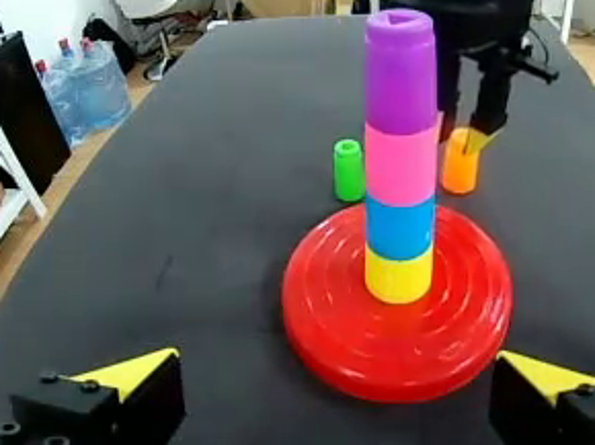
Estimate the camera's range to the green cylinder at pixel x=349, y=169.
[A] 190 millimeters
[B] 95 millimeters
[C] 768 millimeters
[D] 382 millimeters
Answer: [D] 382 millimeters
Tell me if the purple cylinder at pixel x=401, y=35 is wider than 20 millimeters.
[A] No
[B] Yes
Answer: [B] Yes
What's the spatial distance between the green cylinder at pixel x=349, y=169 and the purple cylinder at pixel x=401, y=35?
[A] 116 millimeters
[B] 210 millimeters
[C] 64 millimeters
Answer: [B] 210 millimeters
